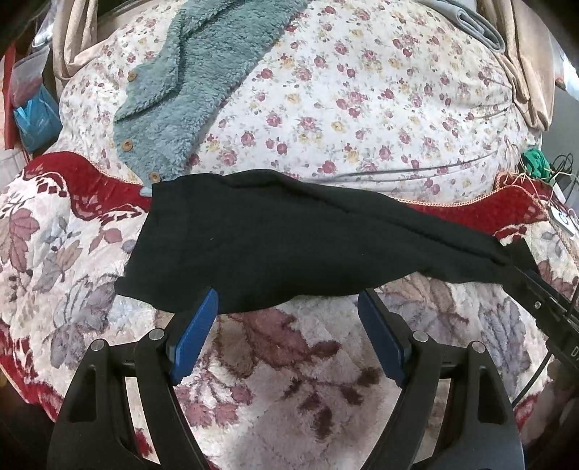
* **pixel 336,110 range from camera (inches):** 15
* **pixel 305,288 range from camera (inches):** 8
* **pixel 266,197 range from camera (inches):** 13
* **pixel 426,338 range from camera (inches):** 3
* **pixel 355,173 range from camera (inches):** 15
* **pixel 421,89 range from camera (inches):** 14
